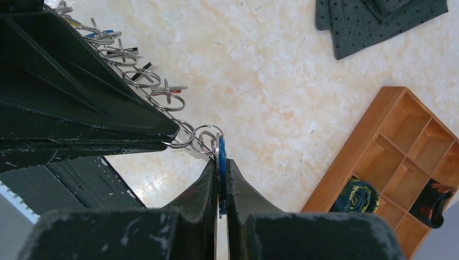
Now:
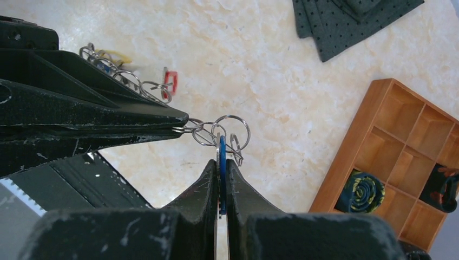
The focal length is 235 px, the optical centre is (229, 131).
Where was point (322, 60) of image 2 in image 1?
[337, 57]
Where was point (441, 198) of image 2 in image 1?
[431, 214]
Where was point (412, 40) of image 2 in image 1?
[426, 50]
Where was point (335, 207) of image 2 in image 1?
[331, 211]
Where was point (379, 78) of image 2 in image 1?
[389, 85]
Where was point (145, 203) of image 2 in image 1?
[127, 190]
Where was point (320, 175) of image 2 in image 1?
[316, 178]
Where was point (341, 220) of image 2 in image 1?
on the gripper
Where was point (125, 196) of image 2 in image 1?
[105, 179]
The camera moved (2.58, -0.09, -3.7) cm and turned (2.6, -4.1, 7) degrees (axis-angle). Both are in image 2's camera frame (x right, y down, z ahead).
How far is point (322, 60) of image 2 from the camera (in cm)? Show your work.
Match in image 1: (337, 57)
Lens distortion: small
Without the rotation = (337, 57) rotated by (-2.6, 4.1, -7) degrees = (347, 52)
Disparity in x = 347 - 322 = 25 px
Pixels from centre = 347 - 229 = 118 px
Depth = (focal length * move right - pixels from centre * move ahead) / disparity = (235 * 2.58 - 118 * (-3.7)) / 25 = (606.3 - (-436.6)) / 25 = 1042.9 / 25 = 41.7 cm
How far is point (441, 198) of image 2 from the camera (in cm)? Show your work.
Match in image 1: (431, 214)
Lens distortion: small
Without the rotation = (431, 214) rotated by (-2.6, 4.1, -7) degrees = (476, 204)
Disparity in x = 476 - 441 = 35 px
Pixels from centre = 476 - 229 = 247 px
Depth = (focal length * move right - pixels from centre * move ahead) / disparity = (235 * 2.58 - 247 * (-3.7)) / 35 = (606.3 - (-913.9)) / 35 = 1520.2 / 35 = 43.4 cm
